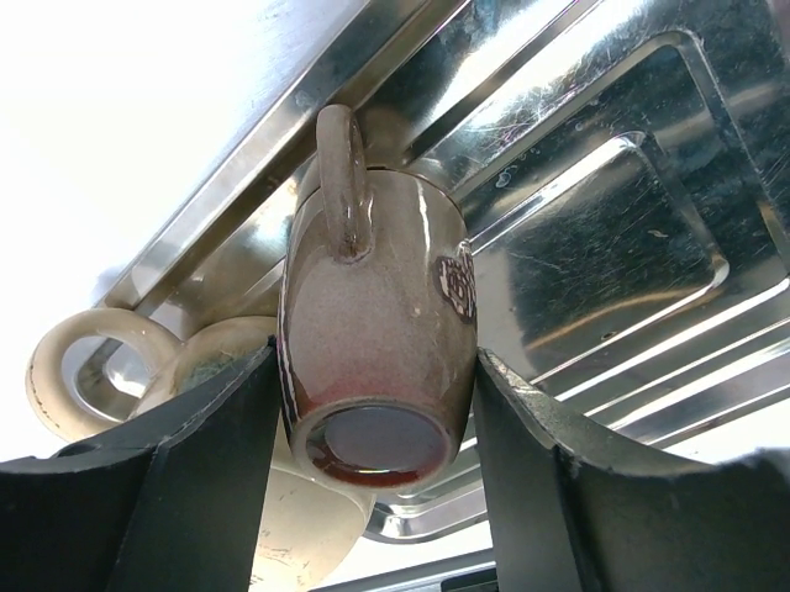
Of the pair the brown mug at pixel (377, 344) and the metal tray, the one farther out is the metal tray.
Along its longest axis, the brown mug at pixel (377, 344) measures 89 mm.
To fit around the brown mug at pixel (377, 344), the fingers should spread 53 mm.
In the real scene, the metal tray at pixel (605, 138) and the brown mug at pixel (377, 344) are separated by 107 mm, point to point.
